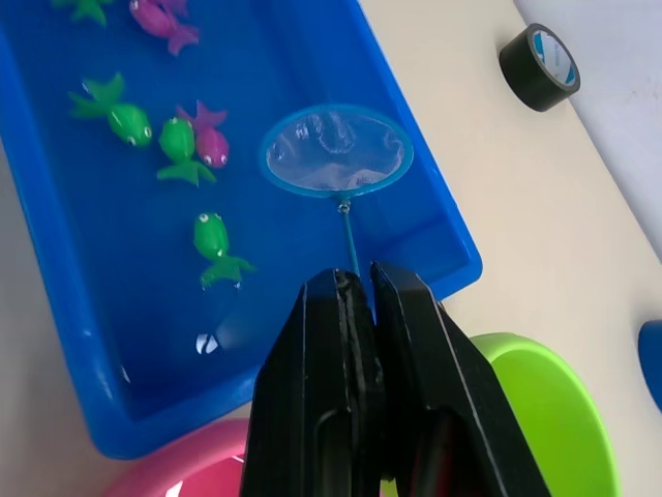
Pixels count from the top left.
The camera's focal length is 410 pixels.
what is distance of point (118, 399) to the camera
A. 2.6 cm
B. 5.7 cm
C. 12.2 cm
C
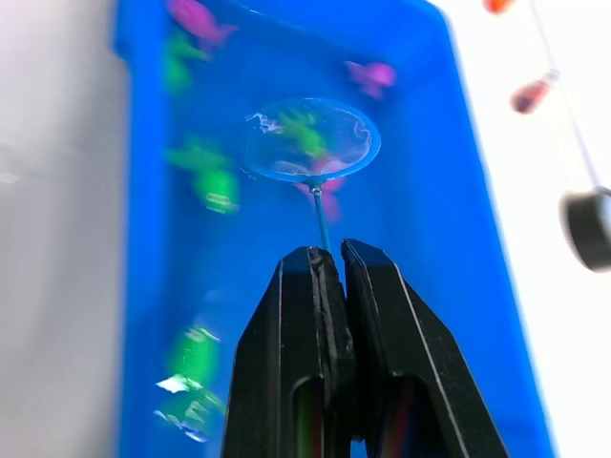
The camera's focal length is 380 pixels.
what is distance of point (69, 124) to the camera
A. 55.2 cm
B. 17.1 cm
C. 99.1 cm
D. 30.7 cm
B
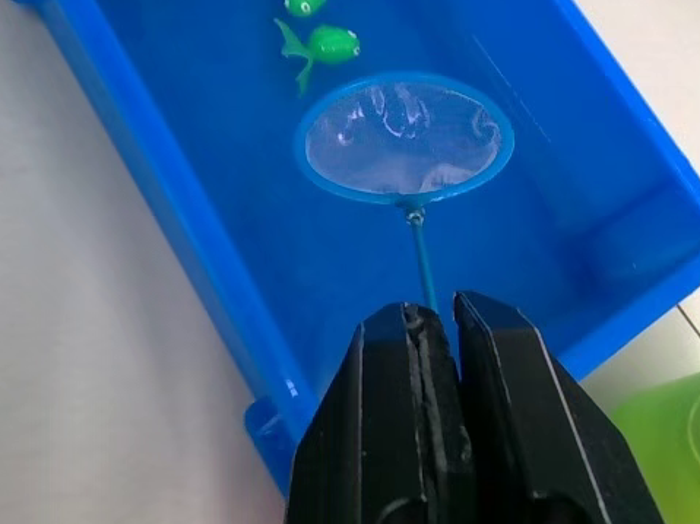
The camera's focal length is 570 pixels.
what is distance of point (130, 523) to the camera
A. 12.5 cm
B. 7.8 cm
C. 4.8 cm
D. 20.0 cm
D
